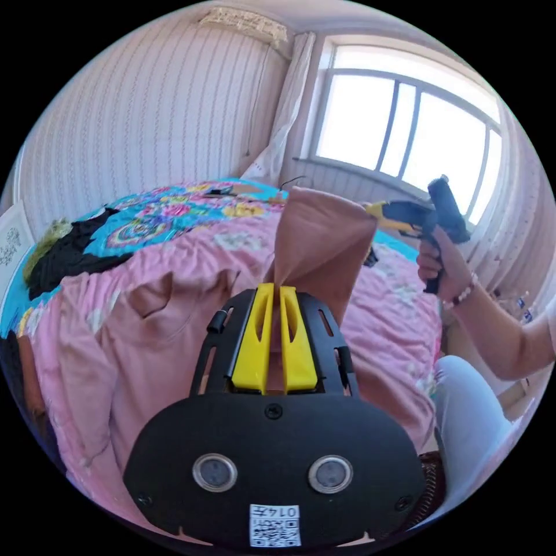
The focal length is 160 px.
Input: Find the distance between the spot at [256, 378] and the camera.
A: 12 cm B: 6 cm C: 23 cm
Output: B
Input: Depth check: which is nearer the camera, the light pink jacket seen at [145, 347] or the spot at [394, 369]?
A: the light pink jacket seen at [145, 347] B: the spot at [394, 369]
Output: A
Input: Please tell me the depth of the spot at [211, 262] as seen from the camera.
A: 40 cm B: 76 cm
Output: A
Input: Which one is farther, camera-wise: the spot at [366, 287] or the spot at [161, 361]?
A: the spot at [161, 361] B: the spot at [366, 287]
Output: B
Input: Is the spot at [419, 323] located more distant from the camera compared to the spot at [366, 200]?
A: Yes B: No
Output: B
